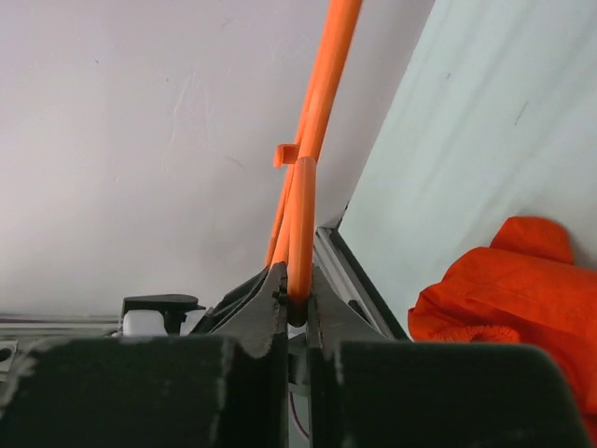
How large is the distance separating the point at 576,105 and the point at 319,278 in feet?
1.185

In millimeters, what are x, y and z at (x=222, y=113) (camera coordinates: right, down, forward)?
(-132, -186, 599)

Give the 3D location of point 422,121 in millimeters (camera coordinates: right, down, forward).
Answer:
(177, -155, 540)

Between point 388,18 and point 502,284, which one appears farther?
point 388,18

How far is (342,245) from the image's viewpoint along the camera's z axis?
2.333ft

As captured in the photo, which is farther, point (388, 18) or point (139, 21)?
point (388, 18)

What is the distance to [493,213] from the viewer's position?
40.9cm

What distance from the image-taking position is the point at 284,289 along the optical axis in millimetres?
111

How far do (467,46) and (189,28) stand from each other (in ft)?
1.254

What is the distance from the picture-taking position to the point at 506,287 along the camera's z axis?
1.062ft

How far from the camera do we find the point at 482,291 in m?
0.342

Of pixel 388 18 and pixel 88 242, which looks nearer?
pixel 388 18

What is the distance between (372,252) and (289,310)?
53.1cm

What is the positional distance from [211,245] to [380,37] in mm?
497

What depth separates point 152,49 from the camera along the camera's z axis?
1.697ft

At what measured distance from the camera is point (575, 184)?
33.4 centimetres

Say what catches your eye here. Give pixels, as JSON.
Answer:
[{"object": "hanger", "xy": [312, 140]}]

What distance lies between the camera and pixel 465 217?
444 mm
